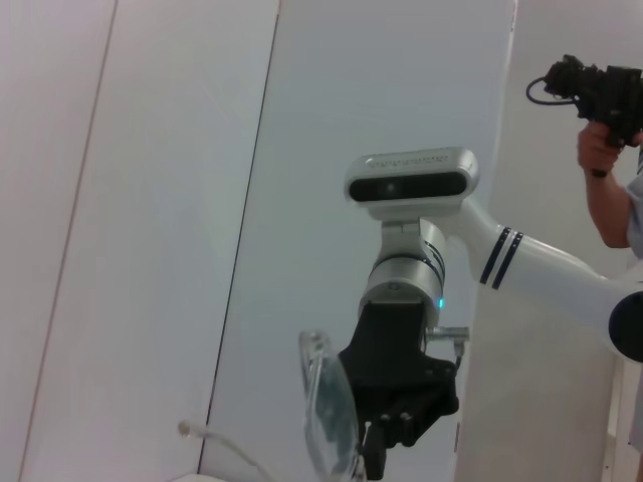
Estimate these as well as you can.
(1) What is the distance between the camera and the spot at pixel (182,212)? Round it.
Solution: Estimated at 0.84 metres.
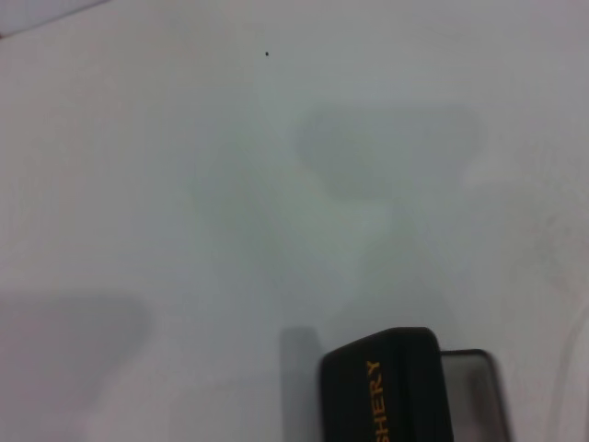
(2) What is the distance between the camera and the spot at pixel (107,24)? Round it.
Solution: Estimated at 0.31 metres.
